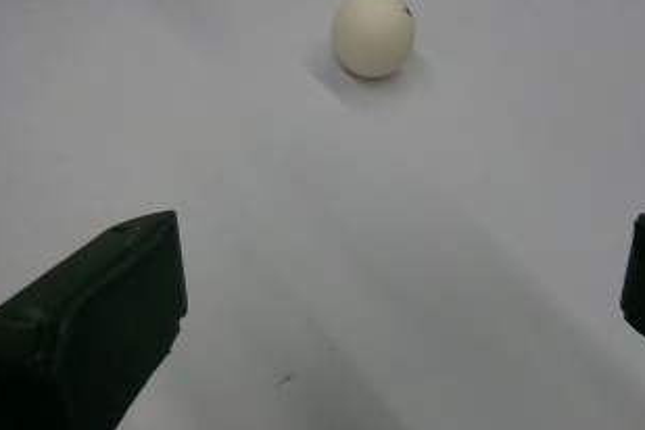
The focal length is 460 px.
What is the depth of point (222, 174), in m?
0.187
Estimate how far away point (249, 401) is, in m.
0.145
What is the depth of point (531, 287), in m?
0.180
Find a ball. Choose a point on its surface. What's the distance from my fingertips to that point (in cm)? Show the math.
Where the fingertips would meet: pixel (400, 226), depth ≈ 11.2 cm
Ball: pixel (372, 34), depth ≈ 20.1 cm
Forward = object depth − fingertip depth = 20.1 − 11.2 = 8.9 cm
Right of the fingertips ≈ -0.5 cm
Down from the fingertips ≈ -8.0 cm
Distance = √(forward² + right² + down²) = √(8.9² + (-0.5)² + (-8.0)²) = 12.0 cm
